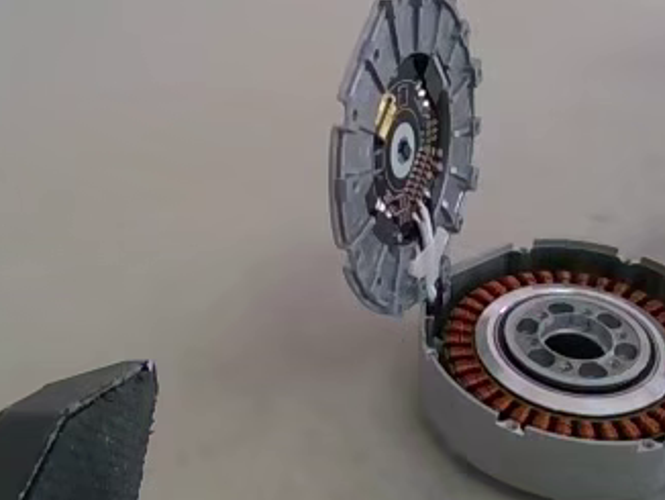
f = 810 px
Question: Length of the straight line joining the surface at [621, 194] and the surface at [378, 254]? [inches] A rough figure will do. Spell it out.
Answer: seven inches

Question: Give an estimate of the distance between the surface at [25, 368] and the surface at [531, 480]. [inches] A rough figure will do. Spell it out.
Answer: six inches

Question: How much deeper does the surface at [621, 194] sit in the image than the surface at [378, 254]? [inches] A rough figure will do. Spell it out.
Answer: five inches

